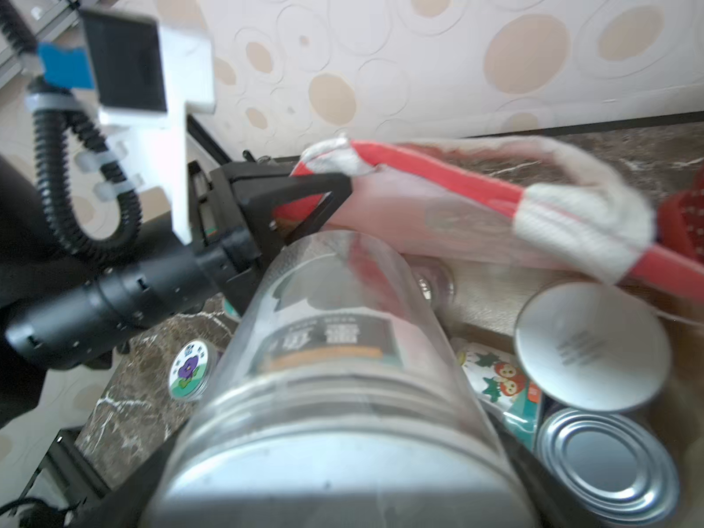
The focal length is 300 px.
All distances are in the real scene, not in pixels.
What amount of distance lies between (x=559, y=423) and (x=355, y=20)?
545 millimetres

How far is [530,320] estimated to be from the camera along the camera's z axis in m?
0.23

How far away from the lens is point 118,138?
0.13m

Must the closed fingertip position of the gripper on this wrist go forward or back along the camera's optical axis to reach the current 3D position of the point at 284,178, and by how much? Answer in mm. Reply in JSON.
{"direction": "forward", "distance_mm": 87}

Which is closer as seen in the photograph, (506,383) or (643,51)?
(506,383)

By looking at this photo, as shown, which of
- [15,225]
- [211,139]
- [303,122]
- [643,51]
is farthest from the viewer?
[211,139]

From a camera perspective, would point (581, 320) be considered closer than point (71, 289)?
No

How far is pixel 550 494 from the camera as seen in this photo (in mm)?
65

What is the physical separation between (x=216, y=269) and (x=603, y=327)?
0.26m

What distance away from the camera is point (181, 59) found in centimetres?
11.5

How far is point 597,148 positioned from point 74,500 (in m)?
1.01

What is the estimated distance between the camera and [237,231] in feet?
0.48

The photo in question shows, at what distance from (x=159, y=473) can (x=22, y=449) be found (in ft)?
2.83

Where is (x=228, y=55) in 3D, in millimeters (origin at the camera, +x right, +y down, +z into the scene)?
(-253, -395, 585)

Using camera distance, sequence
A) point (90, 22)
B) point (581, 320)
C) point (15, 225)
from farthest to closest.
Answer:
point (581, 320) > point (15, 225) > point (90, 22)

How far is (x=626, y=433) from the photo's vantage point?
0.22m

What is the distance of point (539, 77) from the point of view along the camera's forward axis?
44.7 cm

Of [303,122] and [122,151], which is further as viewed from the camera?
[303,122]

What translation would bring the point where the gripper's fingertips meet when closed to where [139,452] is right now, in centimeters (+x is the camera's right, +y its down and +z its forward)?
(-37.5, 26.2, 41.3)

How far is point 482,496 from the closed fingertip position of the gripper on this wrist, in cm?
5.0

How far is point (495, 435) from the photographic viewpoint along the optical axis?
0.07m

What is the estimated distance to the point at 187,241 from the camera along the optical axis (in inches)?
5.85

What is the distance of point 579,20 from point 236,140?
737 mm

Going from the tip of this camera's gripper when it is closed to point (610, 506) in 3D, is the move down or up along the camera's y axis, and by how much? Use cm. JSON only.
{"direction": "down", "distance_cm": 10.9}

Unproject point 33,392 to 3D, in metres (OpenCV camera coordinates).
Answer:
(-0.176, 0.066, 0.155)

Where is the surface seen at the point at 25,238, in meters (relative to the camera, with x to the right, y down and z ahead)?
(-0.144, -0.011, 0.123)

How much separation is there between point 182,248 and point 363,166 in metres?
0.11
